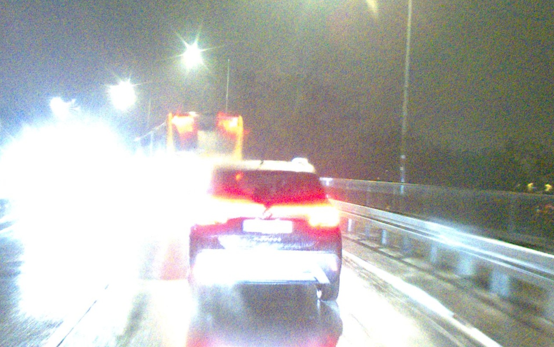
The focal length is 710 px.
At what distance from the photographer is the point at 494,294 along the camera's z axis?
8001 mm

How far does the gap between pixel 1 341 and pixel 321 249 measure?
9.93ft

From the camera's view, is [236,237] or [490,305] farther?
[490,305]

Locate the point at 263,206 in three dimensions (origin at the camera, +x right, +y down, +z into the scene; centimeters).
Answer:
(-13, 31, 704)

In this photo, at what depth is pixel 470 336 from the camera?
6.54m

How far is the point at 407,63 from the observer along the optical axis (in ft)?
70.6

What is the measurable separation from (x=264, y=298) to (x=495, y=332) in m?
2.15

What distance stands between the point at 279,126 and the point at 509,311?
9.54 feet

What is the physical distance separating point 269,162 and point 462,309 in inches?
97.2

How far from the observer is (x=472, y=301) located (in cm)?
776

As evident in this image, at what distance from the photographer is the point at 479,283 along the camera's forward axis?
9.07 metres

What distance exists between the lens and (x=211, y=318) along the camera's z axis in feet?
22.5

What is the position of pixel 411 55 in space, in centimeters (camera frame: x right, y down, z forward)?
(405, -336, 2142)

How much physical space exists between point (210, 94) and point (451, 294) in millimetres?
50385

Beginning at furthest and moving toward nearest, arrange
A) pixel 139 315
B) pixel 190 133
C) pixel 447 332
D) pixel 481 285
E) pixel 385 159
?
pixel 385 159
pixel 190 133
pixel 481 285
pixel 139 315
pixel 447 332

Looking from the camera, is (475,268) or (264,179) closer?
(264,179)

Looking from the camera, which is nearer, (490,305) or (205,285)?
(205,285)

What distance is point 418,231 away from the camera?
34.7 ft

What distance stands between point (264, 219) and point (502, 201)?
902 centimetres

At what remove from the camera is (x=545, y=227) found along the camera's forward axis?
12.9 meters

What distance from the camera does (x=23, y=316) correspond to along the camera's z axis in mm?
7211

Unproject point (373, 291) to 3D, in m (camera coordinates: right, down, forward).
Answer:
(1.07, 1.26, 7.99)

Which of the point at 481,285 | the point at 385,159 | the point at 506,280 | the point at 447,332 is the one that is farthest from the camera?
the point at 385,159
